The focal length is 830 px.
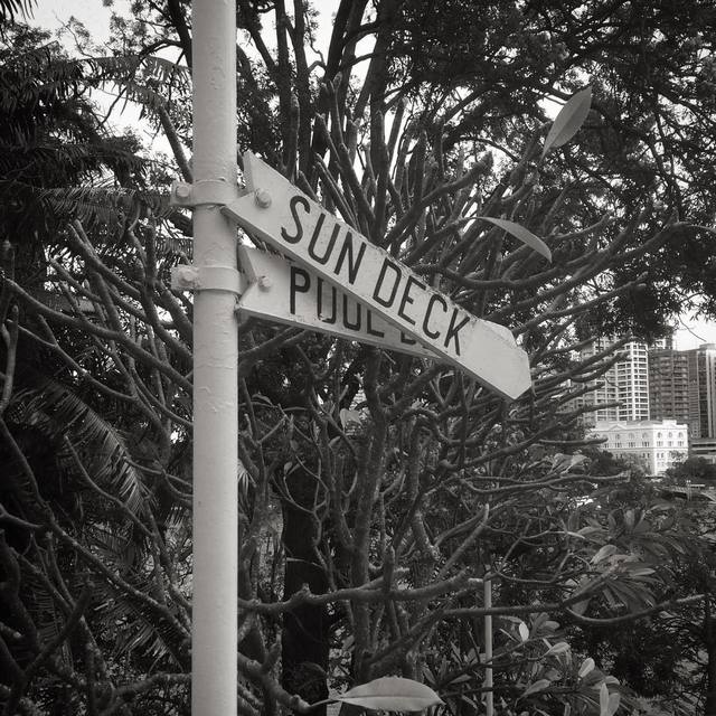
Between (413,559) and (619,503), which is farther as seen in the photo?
(619,503)

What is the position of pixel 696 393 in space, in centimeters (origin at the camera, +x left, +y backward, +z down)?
(-367, -899, 38)

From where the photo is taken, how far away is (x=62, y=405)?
7.48 meters

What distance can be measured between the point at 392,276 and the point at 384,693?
0.64m

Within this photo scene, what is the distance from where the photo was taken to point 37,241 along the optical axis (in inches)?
295

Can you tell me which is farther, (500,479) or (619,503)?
(619,503)

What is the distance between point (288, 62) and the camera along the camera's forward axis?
6.54 meters

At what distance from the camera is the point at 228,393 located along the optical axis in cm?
119

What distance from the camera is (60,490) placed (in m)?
7.38

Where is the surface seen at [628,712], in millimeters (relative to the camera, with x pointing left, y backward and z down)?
(-1672, -5133, 2192)

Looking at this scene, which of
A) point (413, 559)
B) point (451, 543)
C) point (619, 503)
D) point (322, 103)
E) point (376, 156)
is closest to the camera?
point (376, 156)

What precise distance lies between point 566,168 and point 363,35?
7.75 feet

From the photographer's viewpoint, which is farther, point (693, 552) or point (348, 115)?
point (693, 552)

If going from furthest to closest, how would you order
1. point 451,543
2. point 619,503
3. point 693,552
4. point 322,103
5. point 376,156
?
point 619,503 > point 693,552 > point 451,543 > point 322,103 > point 376,156

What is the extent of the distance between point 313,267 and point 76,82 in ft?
27.1

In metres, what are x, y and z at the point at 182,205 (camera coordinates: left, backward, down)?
(0.26, -1.25, -0.23)

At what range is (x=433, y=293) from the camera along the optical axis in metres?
1.44

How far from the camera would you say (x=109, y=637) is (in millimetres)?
6496

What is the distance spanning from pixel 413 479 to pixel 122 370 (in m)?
0.93

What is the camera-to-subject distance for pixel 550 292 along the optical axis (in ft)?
6.29

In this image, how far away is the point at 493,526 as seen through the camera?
16.1ft

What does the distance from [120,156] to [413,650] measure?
734cm

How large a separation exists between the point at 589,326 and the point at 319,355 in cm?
327
